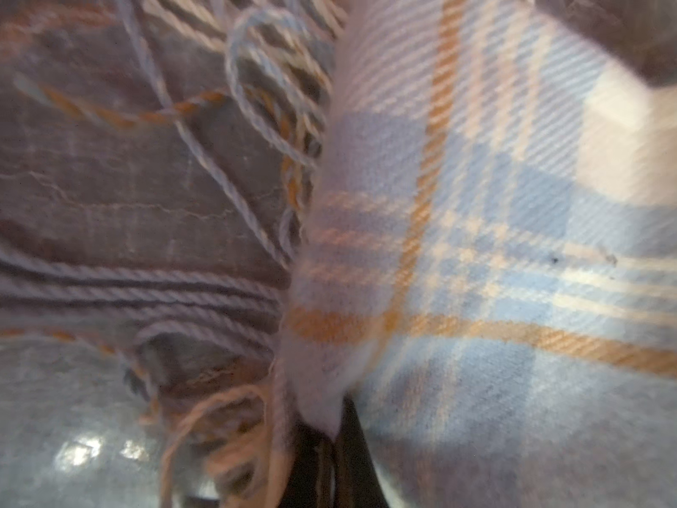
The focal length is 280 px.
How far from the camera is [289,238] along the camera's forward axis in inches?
3.97

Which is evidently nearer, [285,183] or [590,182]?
[590,182]

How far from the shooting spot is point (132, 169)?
0.282 feet

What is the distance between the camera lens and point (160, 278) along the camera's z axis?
3.52 inches

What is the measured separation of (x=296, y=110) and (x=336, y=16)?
35 mm

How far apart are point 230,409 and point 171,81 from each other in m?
0.102

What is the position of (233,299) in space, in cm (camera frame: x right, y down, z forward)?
(-3.6, 1.4, 9.6)

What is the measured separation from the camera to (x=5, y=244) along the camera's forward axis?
77mm

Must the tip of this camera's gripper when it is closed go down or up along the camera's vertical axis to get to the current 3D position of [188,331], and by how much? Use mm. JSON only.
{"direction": "up", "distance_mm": 26}

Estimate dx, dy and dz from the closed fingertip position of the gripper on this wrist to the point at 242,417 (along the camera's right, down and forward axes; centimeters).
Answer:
(-3.1, 0.3, 0.2)

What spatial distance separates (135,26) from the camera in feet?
0.278

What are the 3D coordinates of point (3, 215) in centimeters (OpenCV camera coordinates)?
(-9.3, -1.0, 7.7)

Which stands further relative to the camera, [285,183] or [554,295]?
[285,183]

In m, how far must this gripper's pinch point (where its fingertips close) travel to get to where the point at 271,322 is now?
0.035

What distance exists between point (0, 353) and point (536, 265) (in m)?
0.148

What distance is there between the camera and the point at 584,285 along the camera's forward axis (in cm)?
7.8

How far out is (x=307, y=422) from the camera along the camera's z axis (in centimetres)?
7.9

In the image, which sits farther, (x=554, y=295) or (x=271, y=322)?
(x=271, y=322)

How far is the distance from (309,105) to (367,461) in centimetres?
10.3

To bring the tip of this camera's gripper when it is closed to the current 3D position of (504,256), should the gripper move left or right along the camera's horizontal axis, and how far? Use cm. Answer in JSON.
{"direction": "right", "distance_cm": 4.5}

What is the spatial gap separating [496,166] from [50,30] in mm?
127

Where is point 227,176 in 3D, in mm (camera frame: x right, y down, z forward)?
(-37, -24, 94)

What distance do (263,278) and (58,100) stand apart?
0.076 metres

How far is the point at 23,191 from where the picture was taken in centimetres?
7.8

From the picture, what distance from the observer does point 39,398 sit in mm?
81
